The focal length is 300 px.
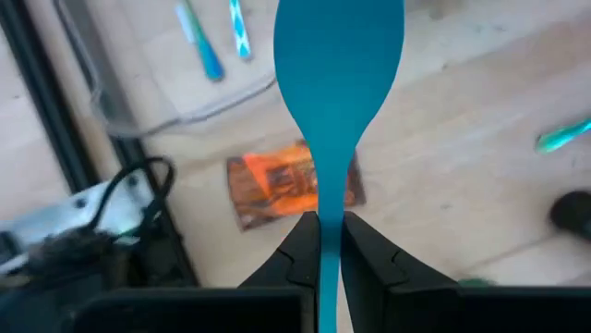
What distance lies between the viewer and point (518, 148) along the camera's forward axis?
0.284 m

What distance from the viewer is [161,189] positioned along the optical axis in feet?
0.931

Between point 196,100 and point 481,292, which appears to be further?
point 196,100

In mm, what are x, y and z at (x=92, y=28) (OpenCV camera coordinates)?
(-198, -136, 285)

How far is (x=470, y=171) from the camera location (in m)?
0.286

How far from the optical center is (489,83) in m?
0.284

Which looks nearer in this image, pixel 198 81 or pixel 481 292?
pixel 481 292

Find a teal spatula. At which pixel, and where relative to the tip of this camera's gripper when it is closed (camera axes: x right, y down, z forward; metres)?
[337,102], offset (0.001, -0.038, -0.026)

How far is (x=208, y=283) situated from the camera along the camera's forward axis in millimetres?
299

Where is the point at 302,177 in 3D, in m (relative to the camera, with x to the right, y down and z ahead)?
(0.004, 0.007, 0.274)

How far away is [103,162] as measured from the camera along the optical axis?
286 mm

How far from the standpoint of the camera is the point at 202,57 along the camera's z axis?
289mm

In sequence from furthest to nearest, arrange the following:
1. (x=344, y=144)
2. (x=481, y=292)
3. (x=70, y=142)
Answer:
(x=70, y=142) > (x=344, y=144) > (x=481, y=292)

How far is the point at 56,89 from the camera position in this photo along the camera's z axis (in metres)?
0.280

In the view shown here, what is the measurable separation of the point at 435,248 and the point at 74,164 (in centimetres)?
35.3

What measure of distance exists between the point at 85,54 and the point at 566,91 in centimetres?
45.8

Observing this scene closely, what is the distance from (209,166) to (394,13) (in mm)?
249

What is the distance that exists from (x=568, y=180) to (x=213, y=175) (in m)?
0.342
